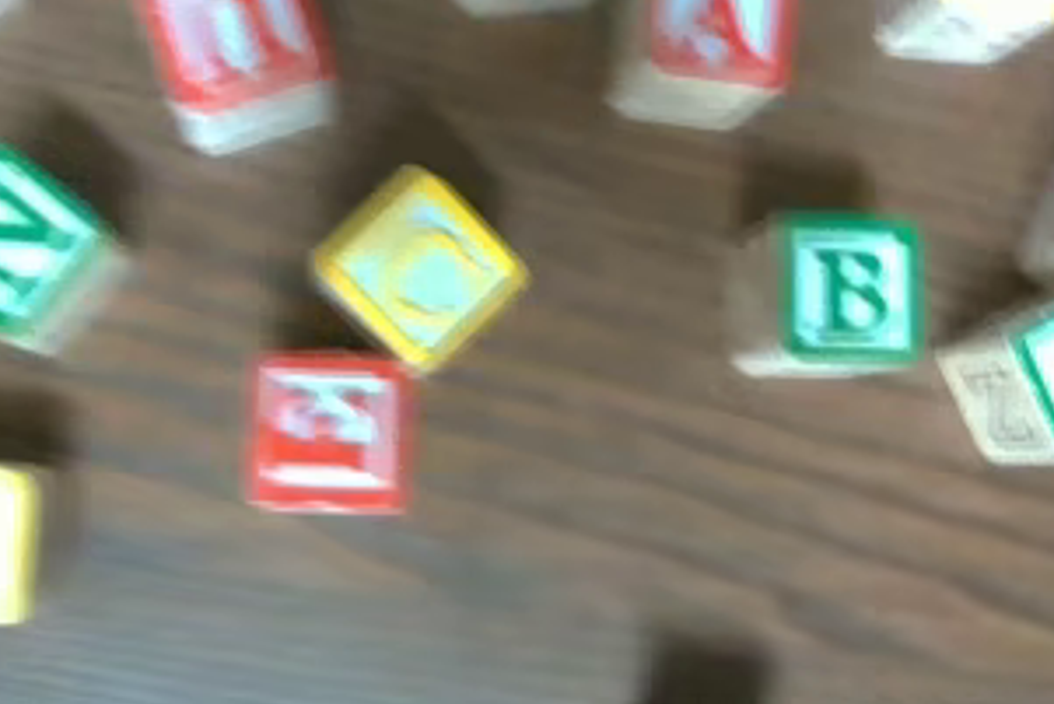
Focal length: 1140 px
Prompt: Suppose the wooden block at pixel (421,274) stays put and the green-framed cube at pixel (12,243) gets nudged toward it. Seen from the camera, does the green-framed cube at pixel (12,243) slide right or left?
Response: Right.

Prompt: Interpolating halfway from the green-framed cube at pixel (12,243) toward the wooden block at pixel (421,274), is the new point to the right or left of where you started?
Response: Right.

